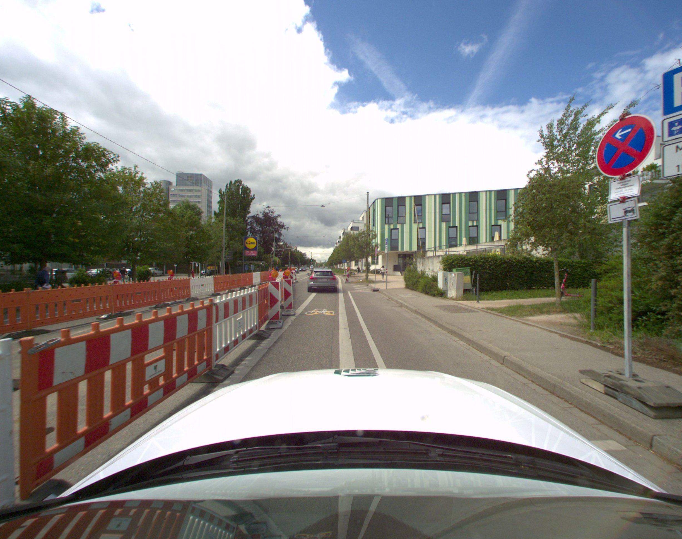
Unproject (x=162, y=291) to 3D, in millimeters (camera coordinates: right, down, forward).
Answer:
(-7266, 904, 11433)

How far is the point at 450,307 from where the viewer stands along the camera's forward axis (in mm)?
9433

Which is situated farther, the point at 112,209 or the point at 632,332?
the point at 112,209

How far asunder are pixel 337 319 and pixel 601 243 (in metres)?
6.28

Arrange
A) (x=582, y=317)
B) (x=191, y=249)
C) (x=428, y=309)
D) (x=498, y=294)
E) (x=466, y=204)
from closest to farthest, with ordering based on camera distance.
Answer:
(x=582, y=317)
(x=428, y=309)
(x=498, y=294)
(x=191, y=249)
(x=466, y=204)

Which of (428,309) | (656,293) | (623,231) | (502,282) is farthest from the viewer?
(502,282)

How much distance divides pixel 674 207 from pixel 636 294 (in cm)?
156

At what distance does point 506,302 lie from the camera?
33.1 feet

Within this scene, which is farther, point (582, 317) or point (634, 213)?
point (582, 317)

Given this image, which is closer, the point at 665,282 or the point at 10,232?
the point at 665,282

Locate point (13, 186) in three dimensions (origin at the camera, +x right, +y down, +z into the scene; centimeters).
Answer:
(-1371, -343, 1197)

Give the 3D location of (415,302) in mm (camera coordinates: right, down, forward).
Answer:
(3084, 1327, 10898)

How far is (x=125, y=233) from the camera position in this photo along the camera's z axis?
17.5m

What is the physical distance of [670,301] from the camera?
150 inches

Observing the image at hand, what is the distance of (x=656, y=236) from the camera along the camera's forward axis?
391 centimetres

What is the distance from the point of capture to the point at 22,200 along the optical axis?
39.9 feet

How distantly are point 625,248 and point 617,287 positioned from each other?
111cm

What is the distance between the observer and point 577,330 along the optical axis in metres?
5.63

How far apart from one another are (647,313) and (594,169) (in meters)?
4.15

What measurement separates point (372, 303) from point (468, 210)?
30064 mm

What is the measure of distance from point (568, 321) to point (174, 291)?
14107 mm

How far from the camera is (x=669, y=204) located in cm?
376

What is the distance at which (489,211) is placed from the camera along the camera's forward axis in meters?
34.6
